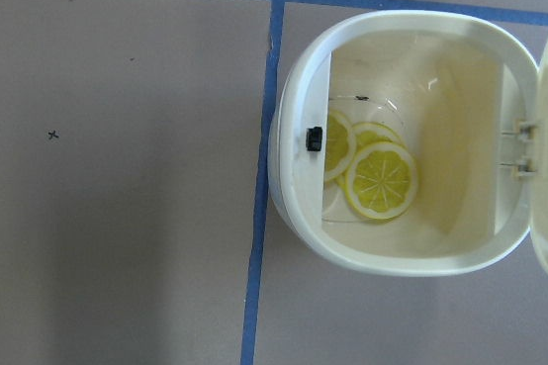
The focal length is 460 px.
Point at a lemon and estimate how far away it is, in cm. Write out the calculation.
Location: (380, 177)
Edge pixels: (381, 141), (381, 219)
Apparent size = 219 - 141 = 78 px
Actual size ≈ 6.0 cm
Depth = focal length × actual size / apparent size = 460 × 6.0 / 78 = 35.4 cm
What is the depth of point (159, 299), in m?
0.36
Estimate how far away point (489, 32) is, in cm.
23.0
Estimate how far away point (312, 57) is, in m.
0.22
